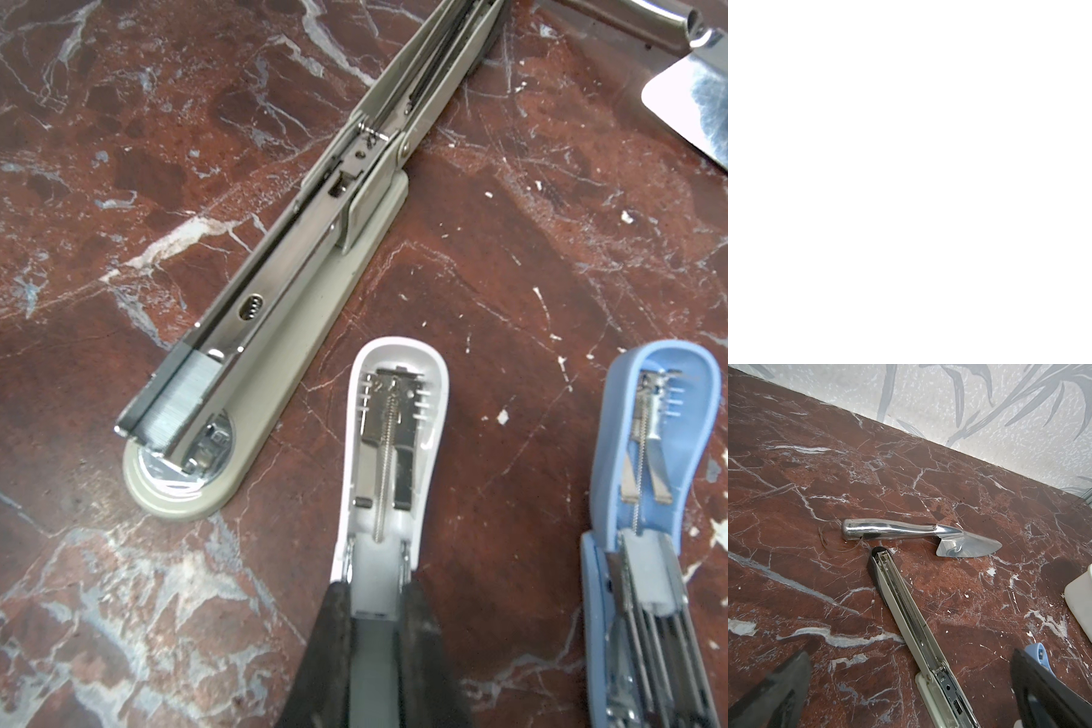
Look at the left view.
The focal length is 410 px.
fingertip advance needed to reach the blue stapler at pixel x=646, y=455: 38 millimeters
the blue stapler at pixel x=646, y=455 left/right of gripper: right
